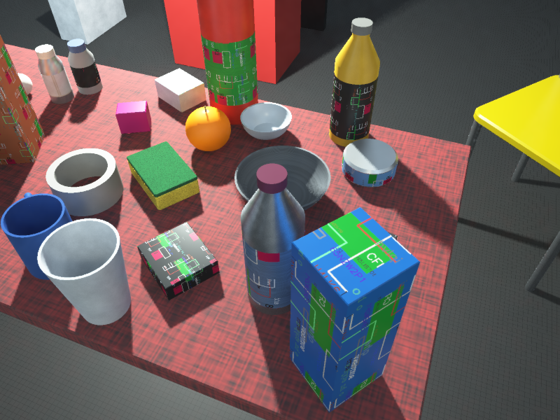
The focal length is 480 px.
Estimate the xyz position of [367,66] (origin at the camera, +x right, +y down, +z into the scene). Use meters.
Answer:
(0.129, -0.212, 0.708)

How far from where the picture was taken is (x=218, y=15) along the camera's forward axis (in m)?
0.714

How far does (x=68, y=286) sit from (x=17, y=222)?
174 millimetres

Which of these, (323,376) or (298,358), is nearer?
(323,376)

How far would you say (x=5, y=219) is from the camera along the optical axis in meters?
0.587

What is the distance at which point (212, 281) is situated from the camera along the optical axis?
61.9 cm

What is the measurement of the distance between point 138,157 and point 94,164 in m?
0.070

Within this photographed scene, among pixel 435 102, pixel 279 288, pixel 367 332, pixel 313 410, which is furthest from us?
pixel 435 102

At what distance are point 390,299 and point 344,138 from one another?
446 mm

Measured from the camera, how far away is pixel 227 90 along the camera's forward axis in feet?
2.644

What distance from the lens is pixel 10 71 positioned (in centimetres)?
72.8

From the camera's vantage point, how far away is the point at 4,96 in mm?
702

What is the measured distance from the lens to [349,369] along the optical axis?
45.0 centimetres

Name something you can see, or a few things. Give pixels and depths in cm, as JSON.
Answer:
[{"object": "box", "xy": [346, 304], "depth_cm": 35.6}, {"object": "sponge", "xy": [163, 175], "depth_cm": 71.3}, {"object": "bottle", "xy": [83, 68], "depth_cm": 88.8}]

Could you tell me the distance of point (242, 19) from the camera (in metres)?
0.728

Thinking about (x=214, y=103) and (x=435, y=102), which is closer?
(x=214, y=103)

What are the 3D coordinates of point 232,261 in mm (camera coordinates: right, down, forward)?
(-64, 69, 642)

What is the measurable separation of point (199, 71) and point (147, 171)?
6.318 feet
